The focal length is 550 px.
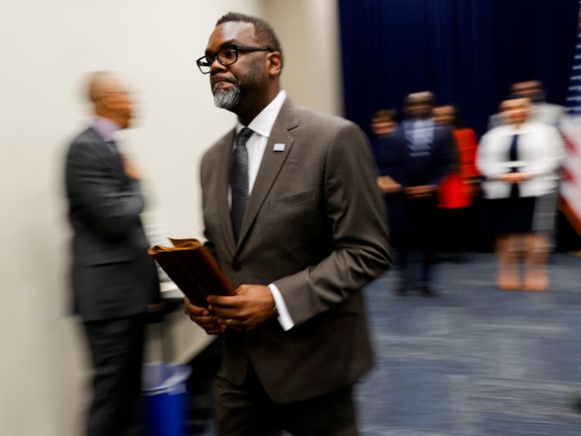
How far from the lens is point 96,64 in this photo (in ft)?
8.52

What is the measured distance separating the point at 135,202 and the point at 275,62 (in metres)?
0.96

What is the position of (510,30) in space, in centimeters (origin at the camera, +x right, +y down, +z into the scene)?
(249, -212, 619)

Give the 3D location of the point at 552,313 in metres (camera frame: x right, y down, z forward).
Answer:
(1.96, 0.72, 4.09)

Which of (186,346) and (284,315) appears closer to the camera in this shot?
(284,315)

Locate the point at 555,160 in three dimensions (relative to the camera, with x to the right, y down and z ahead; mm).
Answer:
(2109, -459, 4346)

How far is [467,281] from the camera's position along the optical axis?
206 inches

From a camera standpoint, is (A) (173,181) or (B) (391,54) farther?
(B) (391,54)

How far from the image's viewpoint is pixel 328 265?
1.29 m

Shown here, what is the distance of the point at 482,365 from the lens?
10.6 ft

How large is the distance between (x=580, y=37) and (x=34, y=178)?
5.92 metres

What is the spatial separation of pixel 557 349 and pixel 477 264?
8.56 ft

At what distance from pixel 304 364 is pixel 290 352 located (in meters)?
0.05

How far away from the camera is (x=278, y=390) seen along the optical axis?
4.46ft

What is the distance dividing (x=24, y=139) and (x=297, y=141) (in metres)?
1.27

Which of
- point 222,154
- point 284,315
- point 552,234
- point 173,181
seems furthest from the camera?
point 552,234

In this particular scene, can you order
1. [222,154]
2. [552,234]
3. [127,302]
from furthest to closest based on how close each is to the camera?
1. [552,234]
2. [127,302]
3. [222,154]

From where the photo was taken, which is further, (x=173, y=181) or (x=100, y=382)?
(x=173, y=181)

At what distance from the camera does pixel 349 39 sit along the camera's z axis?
6.82 m

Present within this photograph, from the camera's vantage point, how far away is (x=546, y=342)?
3527 mm

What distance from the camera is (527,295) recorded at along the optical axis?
459 centimetres

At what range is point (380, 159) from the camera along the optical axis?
4.96m

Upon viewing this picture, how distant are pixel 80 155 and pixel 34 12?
0.68 metres
